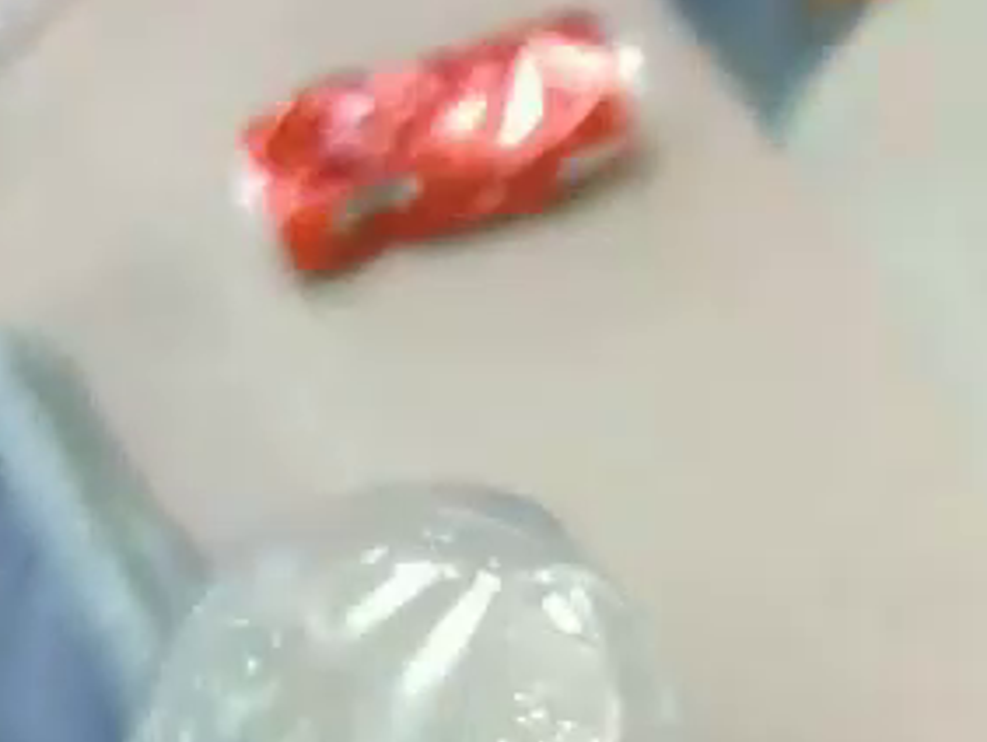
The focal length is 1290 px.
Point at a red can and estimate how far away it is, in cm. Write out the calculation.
Location: (453, 141)
Edge pixels: (253, 200), (631, 84)
Size in pixels = √((631 - 253)² + (200 - 84)²) = 395 px
Real size ≈ 12.2 cm
Distance = focal length · real size / size in pixels = 1290 · 12.2 / 395 = 39.8 cm
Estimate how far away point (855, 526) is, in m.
0.384
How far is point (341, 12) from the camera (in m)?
0.438
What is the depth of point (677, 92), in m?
0.415
